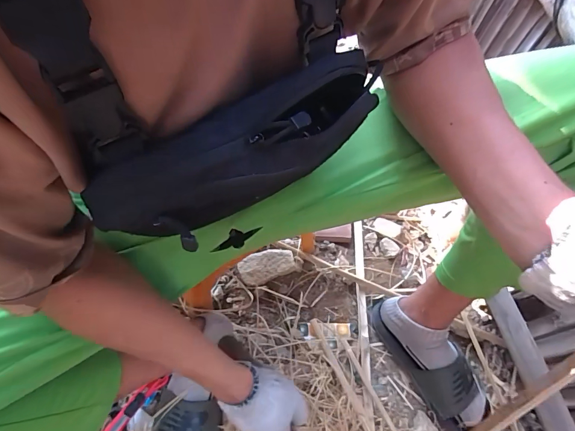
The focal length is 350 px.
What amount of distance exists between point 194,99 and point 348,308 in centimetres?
61.0

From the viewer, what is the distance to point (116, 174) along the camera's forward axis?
0.226m

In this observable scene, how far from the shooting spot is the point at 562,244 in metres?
0.256

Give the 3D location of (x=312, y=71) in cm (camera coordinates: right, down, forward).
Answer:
(1.7, -10.2, 25.6)

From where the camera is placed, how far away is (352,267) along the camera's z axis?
0.794m

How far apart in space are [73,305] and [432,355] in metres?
0.597

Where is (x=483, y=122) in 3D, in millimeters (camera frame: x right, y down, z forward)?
(177, -84, 334)

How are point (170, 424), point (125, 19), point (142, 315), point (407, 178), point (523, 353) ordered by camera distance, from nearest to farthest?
point (125, 19)
point (142, 315)
point (407, 178)
point (170, 424)
point (523, 353)

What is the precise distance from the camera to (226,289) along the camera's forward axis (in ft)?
2.419

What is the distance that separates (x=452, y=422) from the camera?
635mm

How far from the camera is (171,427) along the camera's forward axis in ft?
1.792

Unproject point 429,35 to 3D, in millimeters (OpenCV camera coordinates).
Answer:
(137, -174, 357)

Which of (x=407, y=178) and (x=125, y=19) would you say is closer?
(x=125, y=19)

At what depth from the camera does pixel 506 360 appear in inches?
28.46

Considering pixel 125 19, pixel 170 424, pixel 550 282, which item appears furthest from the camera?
pixel 170 424

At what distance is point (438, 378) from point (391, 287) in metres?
0.210

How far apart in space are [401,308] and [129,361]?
1.585ft

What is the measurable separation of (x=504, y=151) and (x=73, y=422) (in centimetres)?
55.5

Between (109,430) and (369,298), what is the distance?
0.541m

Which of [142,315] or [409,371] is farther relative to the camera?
[409,371]

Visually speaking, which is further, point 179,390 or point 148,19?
point 179,390

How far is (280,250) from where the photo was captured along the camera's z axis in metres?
0.757

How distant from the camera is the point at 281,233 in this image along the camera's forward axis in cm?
46.3
